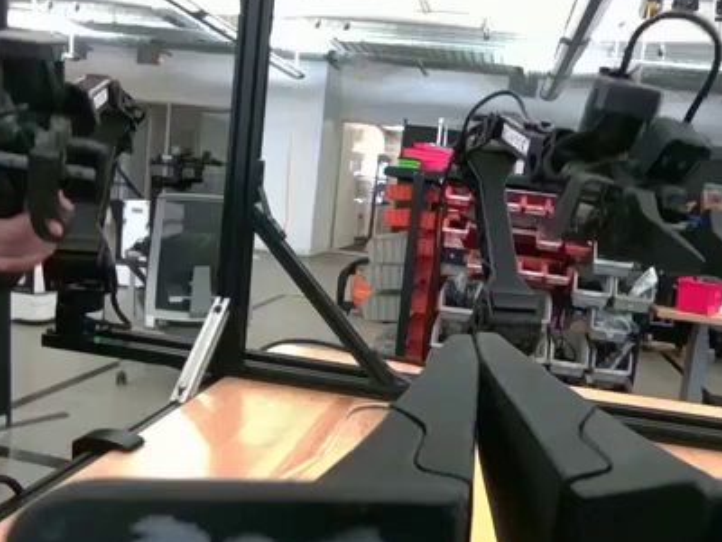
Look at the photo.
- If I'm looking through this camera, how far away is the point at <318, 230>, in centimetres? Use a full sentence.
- The depth of the point at <318, 230> is 501.0 centimetres.
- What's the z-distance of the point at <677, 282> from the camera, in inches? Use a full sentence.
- The point at <677, 282> is at a depth of 86.1 inches.
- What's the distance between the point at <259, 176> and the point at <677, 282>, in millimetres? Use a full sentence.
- The 3D distance between the point at <259, 176> and the point at <677, 282> comes to 1972 millimetres.
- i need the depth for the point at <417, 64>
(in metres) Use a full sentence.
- The depth of the point at <417, 64> is 4.820 metres.
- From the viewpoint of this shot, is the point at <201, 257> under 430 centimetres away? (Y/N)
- Y
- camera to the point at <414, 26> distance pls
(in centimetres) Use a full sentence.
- Along the camera's viewing axis, the point at <414, 26> is 464.8 centimetres out.
